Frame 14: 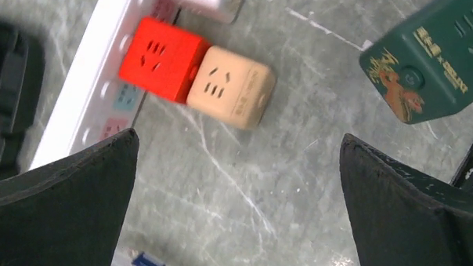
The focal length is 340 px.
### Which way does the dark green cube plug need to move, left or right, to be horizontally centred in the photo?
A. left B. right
A

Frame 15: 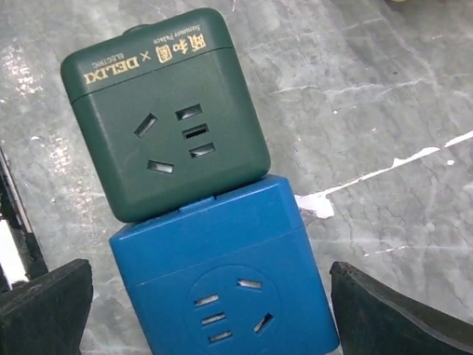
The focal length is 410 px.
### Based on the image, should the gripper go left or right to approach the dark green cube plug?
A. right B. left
B

